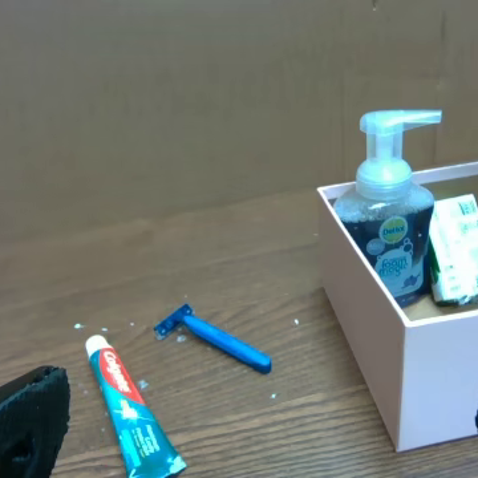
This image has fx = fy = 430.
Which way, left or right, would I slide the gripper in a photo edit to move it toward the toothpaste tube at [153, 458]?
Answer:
left
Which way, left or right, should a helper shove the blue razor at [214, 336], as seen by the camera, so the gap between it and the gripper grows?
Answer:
left
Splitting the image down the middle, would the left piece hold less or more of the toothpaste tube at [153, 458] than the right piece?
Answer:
more
